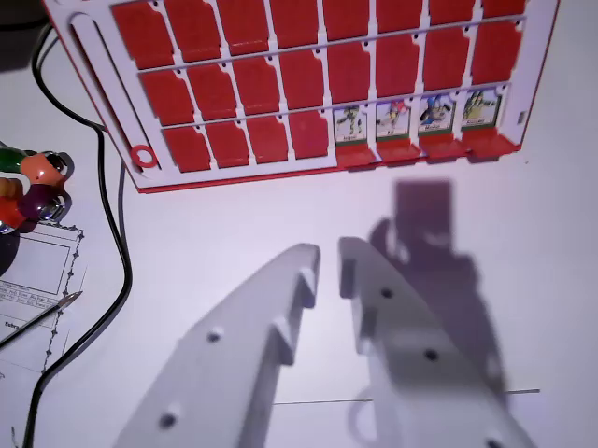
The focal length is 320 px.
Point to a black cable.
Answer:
(121, 243)

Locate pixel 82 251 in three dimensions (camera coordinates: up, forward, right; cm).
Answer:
(-3.4, 27.8, -18.6)

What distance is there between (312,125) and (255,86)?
4.9cm

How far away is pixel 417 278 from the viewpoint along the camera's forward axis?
0.249 metres

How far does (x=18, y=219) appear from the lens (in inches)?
10.55

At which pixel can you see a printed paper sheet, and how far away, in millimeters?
(33,275), 278 millimeters

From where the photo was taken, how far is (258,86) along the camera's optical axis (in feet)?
0.726

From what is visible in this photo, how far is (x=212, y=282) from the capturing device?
0.865 ft

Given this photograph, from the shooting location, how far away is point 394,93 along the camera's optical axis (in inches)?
8.93

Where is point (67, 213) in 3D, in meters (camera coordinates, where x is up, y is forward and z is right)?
(-0.001, 0.284, -0.203)

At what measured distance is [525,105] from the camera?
0.231 meters

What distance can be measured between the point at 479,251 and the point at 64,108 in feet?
1.242

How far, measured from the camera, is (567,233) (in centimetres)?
24.4

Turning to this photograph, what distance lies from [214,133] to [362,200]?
0.414ft

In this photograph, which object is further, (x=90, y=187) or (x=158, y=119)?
(x=90, y=187)

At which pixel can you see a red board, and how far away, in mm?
(327,75), 218 mm

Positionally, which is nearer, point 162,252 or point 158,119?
point 158,119

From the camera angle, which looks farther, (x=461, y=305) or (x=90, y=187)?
(x=90, y=187)

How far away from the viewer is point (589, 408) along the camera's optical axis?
0.730ft

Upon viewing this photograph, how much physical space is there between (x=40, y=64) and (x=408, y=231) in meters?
0.375
